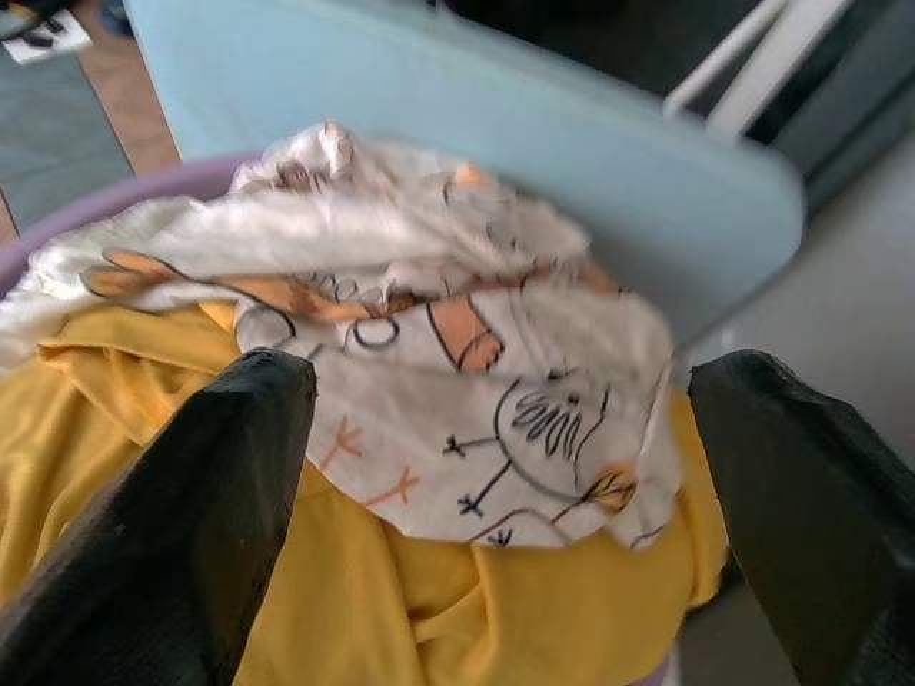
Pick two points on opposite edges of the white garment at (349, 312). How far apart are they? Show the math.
Physical span ≈ 20.4 cm
Endpoints: (116, 216), (673, 447)
Span in pixels = √((673 - 116)² + (447 - 216)²) = 603 px
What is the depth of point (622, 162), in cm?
26.4
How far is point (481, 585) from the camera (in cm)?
15.9
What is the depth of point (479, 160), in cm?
27.8
